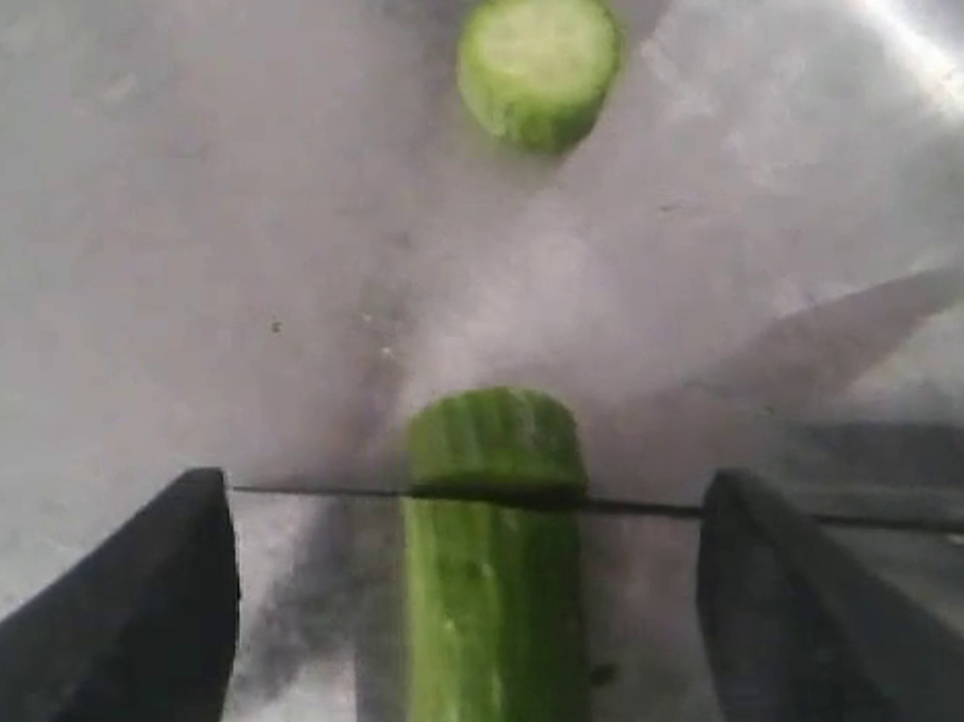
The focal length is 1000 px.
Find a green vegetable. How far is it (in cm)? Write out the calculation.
Location: (500, 623)
Edges: (406, 599), (578, 596)
Apparent size = √((578 - 406)² + (599 - 596)²) = 172 px
Actual size ≈ 2.3 cm
Distance = focal length × actual size / apparent size = 1000 × 2.3 / 172 = 13.4 cm
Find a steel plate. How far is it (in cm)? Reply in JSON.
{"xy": [114, 240], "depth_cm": 16.2}
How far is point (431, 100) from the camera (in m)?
0.172
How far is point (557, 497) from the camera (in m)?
0.141
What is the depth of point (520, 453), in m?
0.136
